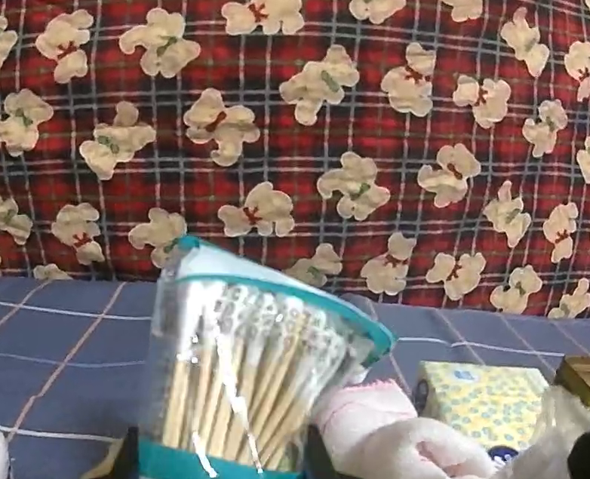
Estimate how far from the lens the surface at (x=504, y=241) is. Report lengths in cm.
52.7
Not the pixel distance, the real one: how far is the surface at (x=551, y=66) from the surface at (x=218, y=44)? Report lengths in cm.
38.0
Measure the surface at (x=199, y=62) to the surface at (x=504, y=241), straight line. Report lengths in cm.
39.6
Are the camera and the surface at (x=199, y=62) separated by more than 70 cm? Write 1 for yes and 0 for no.
0
The surface at (x=352, y=207) closer than 100 cm to the lens? Write 1 for yes and 0 for no.
1
